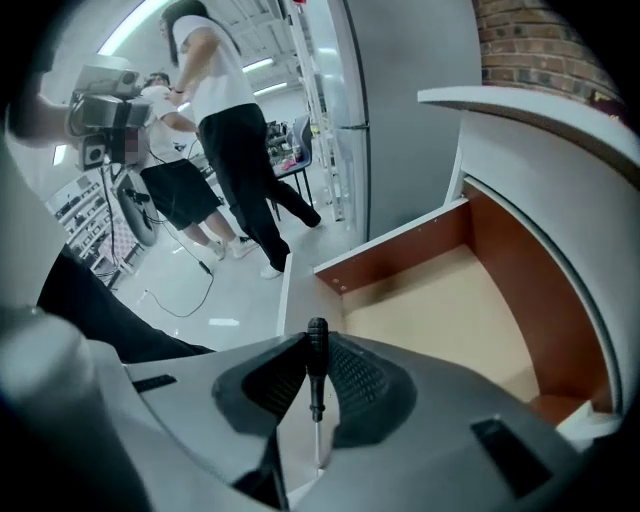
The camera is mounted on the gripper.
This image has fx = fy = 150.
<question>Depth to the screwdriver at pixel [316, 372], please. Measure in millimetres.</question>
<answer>100</answer>
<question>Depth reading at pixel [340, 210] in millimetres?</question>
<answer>1181</answer>
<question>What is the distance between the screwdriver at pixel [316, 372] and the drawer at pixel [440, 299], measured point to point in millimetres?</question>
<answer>223</answer>
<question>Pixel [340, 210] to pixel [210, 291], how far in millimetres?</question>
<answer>1195</answer>
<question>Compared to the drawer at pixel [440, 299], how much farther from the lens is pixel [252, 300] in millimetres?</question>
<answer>674</answer>
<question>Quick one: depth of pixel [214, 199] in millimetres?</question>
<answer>793</answer>
